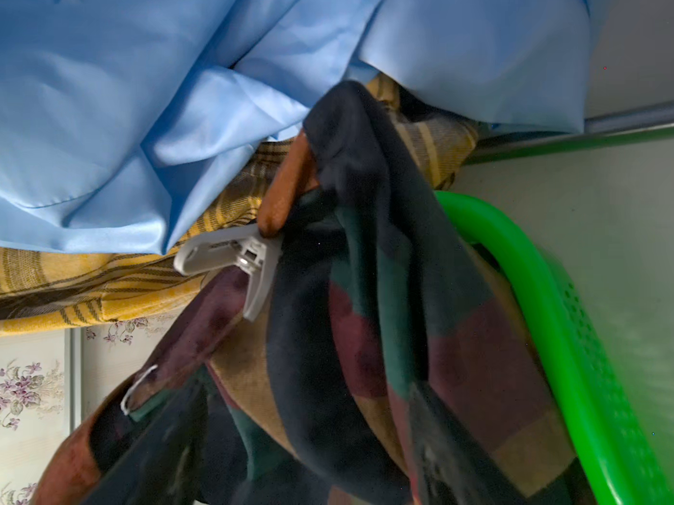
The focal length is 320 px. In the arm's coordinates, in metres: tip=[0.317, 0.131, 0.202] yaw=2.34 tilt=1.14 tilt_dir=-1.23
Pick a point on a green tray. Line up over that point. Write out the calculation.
Green tray: at (626, 477)
Going straight down, the gripper lands at: (617, 300)
Gap right in the picture: about 0.037 m
Gap up in the picture: about -0.033 m
Picture right, in the arm's axes = (cos(yaw), sin(yaw)) = (cos(2.34), sin(2.34)) = (-0.696, 0.718)
Picture up, in the arm's axes = (-sin(yaw), cos(yaw)) = (-0.718, -0.696)
Move = gap right * picture right + gap up * picture up = 0.037 * (-0.696, 0.718) + (-0.033) * (-0.718, -0.696) = (-0.002, 0.050) m
New position = tip + move = (0.317, 0.131) + (-0.002, 0.050) = (0.315, 0.181) m
Length of the move = sqrt((-0.002)^2 + 0.050^2) = 0.050 m
Lined up before moving (within 0.02 m)? 0.050 >= 0.02, so no
